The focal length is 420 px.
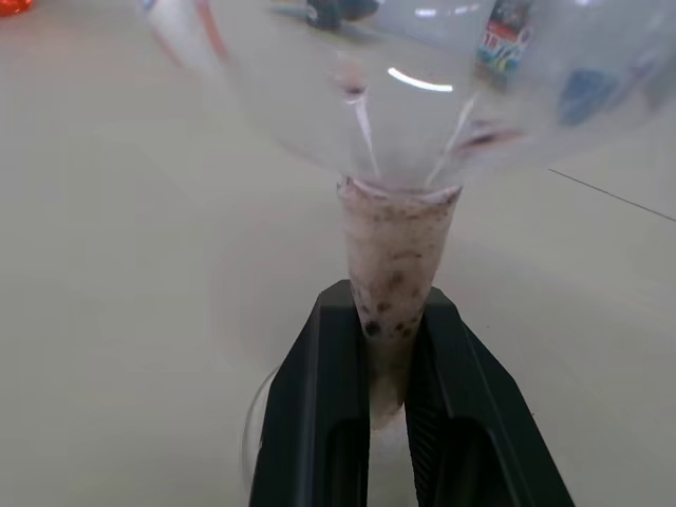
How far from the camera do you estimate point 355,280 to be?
0.220ft

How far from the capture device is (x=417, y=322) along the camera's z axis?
70 mm

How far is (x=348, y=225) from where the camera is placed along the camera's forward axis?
0.204 ft

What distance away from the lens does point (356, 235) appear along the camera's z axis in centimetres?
6.2

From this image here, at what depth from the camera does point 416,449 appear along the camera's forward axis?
0.072 meters

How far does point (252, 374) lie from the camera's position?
10.5 cm

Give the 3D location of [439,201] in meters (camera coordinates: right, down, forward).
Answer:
(0.015, -0.007, 0.059)

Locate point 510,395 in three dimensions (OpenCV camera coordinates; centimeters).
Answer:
(2.7, 2.1, 6.2)

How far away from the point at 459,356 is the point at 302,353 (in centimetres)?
2.5

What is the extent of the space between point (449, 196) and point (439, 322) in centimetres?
2.4

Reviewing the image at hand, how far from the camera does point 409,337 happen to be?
71 millimetres

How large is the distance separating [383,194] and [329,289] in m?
0.027

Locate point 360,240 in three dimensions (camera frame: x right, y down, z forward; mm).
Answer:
(4, -2, 62)

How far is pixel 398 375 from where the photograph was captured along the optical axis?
7.5 centimetres

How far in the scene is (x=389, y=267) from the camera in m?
0.062
